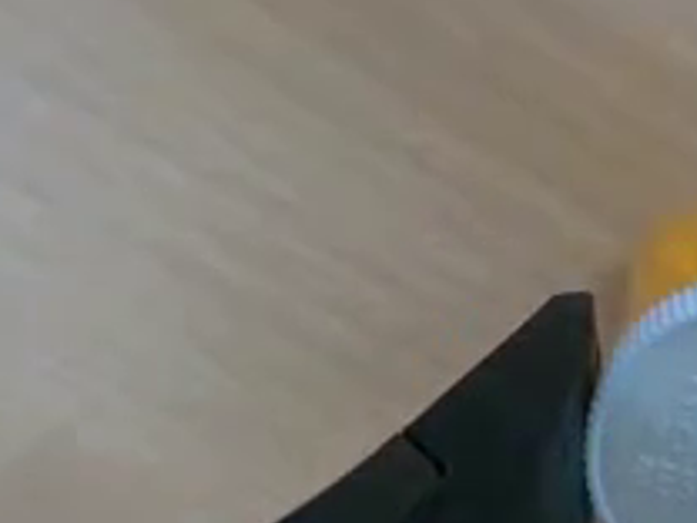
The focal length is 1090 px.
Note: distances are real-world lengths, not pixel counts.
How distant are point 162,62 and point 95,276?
2.9cm

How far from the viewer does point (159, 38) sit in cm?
15.2

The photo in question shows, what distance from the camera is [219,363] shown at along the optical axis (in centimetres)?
15.4

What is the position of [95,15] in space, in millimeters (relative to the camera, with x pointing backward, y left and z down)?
(-153, 32, -33)

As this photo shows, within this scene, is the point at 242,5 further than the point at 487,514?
Yes

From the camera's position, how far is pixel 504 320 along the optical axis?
0.148 meters

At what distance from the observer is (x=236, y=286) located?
0.502 ft

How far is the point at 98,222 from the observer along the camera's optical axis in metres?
0.155

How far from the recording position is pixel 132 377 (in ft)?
0.513

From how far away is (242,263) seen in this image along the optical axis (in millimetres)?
153

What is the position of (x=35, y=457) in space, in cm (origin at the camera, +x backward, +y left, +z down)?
(-15.9, 3.9, 2.5)

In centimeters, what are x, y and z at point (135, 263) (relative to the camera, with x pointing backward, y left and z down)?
(-15.5, 2.6, 0.0)

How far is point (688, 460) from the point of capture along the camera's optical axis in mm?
82

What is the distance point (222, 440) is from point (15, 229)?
0.126 feet

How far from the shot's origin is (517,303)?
0.147 meters

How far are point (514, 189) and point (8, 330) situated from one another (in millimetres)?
68

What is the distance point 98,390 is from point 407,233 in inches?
1.76

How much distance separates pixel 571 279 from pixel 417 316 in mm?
21

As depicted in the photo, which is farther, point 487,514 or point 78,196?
point 78,196
